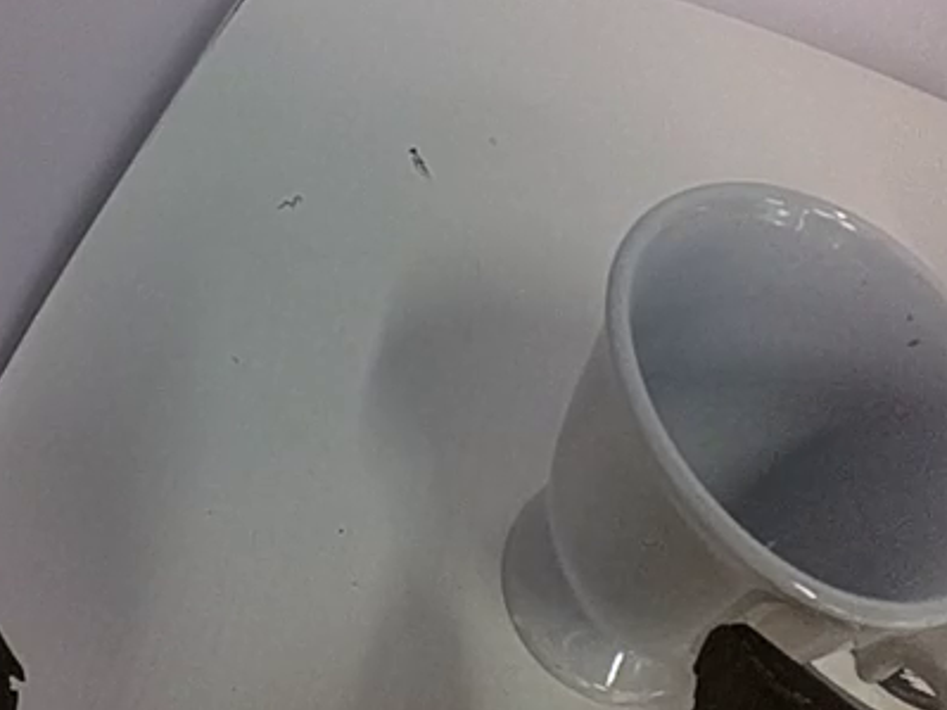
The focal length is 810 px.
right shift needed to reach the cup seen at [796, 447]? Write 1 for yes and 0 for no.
1
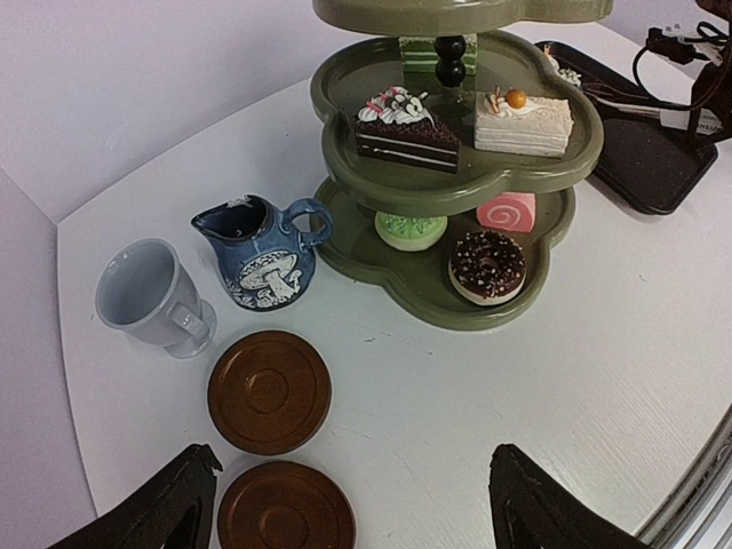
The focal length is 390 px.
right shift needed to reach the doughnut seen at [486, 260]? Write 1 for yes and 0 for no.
1
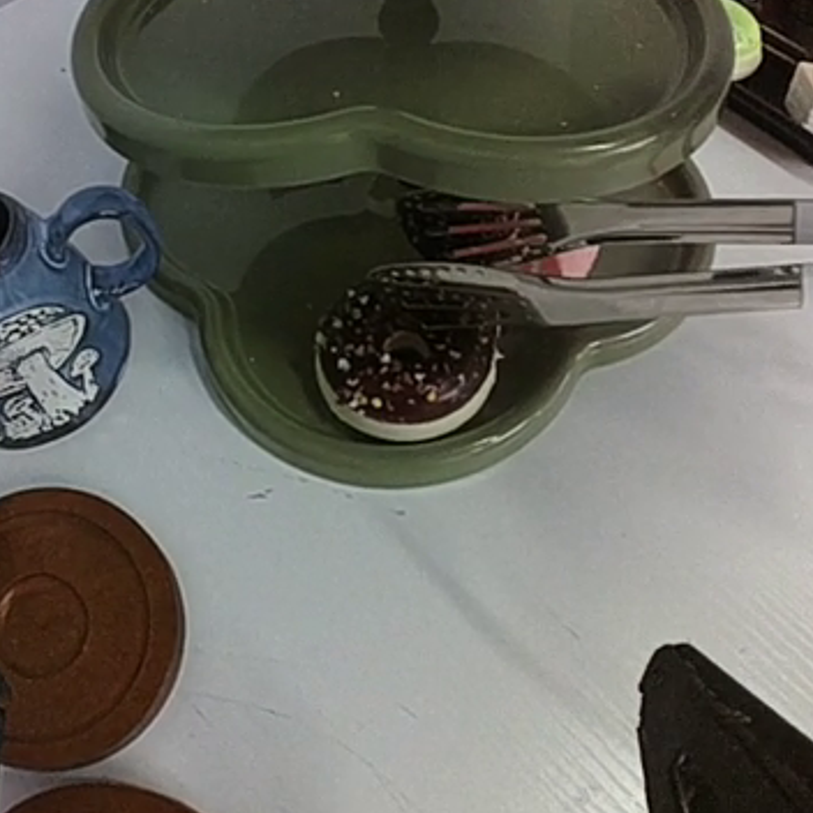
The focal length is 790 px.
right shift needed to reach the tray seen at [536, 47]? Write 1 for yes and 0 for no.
1
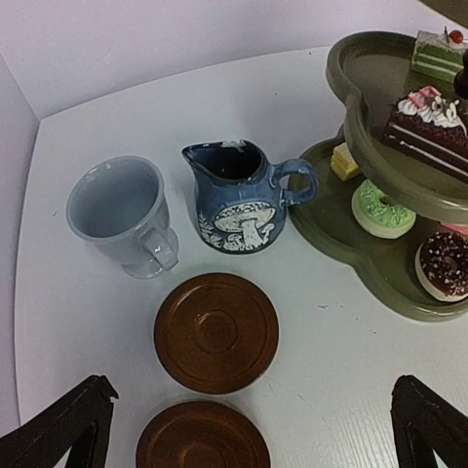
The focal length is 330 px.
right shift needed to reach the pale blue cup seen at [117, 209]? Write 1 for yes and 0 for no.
0
